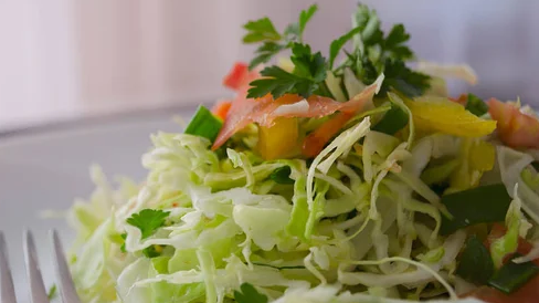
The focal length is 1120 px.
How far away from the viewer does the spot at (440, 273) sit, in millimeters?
332

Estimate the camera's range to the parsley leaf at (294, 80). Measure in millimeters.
359

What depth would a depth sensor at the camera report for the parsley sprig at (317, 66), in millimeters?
361

